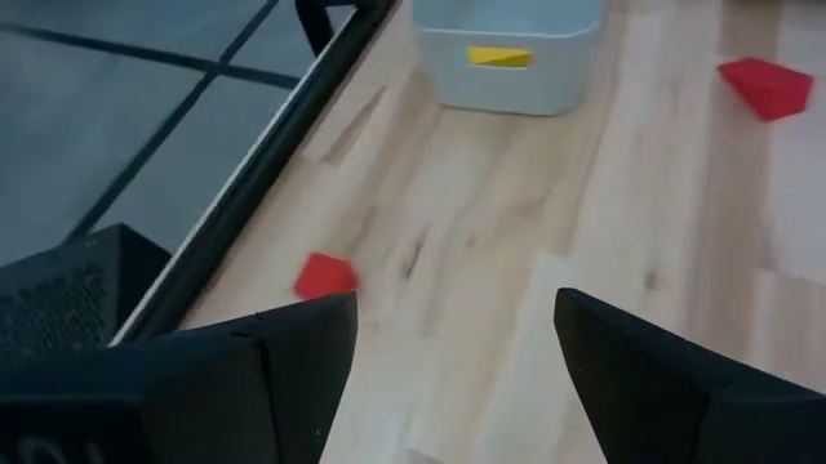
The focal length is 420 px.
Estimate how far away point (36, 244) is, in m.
1.617
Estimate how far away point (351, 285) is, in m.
0.295
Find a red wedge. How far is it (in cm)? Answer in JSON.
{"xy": [768, 88], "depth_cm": 31.3}
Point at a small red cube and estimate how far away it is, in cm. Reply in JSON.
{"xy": [324, 275], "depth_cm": 28.1}
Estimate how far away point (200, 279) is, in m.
0.324
